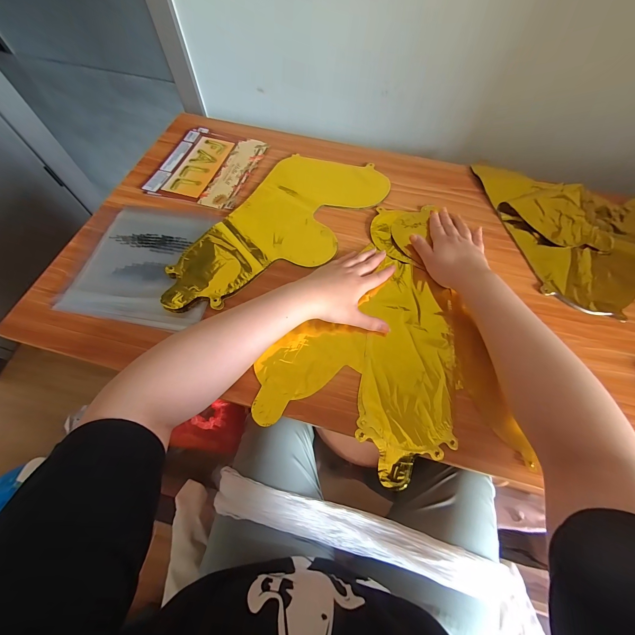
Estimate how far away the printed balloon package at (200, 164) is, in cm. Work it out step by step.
Endpoints: (142, 189), (267, 145)
Physical size ≈ 25.9 cm
Apparent size = sqrt((267 - 142)^2 + (189 - 145)^2) = 133 px
Focal length ≈ 270 px
Distance from the camera = focal length * physical size / apparent size = 270 * 25.9 / 133 = 52.6 cm
